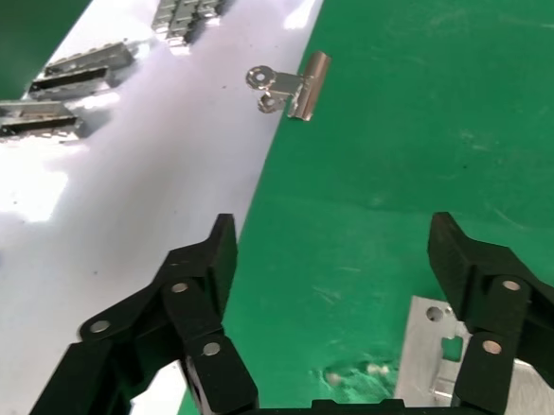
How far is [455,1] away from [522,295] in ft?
1.090

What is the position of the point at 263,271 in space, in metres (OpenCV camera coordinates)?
(-0.008, 0.041, 0.263)

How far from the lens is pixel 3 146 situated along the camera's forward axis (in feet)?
1.927

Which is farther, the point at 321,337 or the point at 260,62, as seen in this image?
the point at 260,62

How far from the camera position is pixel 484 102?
29.0 cm

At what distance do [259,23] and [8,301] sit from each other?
463 mm

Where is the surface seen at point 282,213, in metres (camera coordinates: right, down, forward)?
(0.004, 0.004, 0.282)

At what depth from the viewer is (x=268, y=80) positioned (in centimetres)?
35.2

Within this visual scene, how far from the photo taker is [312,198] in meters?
0.282

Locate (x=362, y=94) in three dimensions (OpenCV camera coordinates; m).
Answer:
(0.067, -0.089, 0.321)

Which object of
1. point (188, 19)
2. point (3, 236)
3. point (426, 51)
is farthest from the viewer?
point (188, 19)

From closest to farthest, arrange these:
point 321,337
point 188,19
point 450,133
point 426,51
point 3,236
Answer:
point 321,337
point 450,133
point 426,51
point 3,236
point 188,19

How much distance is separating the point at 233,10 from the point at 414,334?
548 mm

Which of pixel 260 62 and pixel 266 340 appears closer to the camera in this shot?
pixel 266 340

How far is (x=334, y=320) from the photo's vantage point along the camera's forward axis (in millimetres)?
236

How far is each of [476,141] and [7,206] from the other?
53.8 cm

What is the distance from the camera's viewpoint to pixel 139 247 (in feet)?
1.447

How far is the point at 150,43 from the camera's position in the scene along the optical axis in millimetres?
613

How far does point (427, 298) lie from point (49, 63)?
63.5 cm

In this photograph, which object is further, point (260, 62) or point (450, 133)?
point (260, 62)

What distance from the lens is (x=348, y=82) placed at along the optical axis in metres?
0.331

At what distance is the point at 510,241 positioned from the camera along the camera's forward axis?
0.768 ft

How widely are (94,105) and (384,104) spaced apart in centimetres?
42.6
